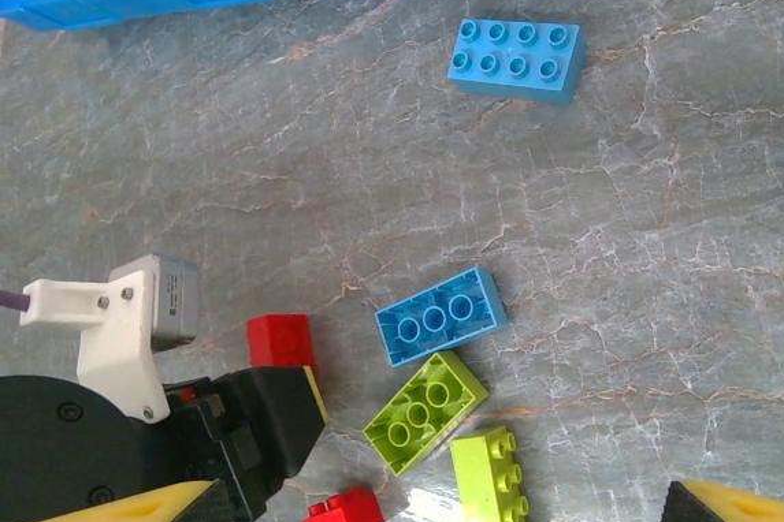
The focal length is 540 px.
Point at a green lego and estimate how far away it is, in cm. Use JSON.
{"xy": [442, 394], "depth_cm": 28.3}
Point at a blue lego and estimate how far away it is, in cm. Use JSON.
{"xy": [502, 59], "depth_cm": 26.8}
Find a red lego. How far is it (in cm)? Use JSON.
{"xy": [348, 514], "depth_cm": 28.9}
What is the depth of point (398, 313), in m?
0.30
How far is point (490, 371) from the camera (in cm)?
28.5
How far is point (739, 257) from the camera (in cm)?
23.6
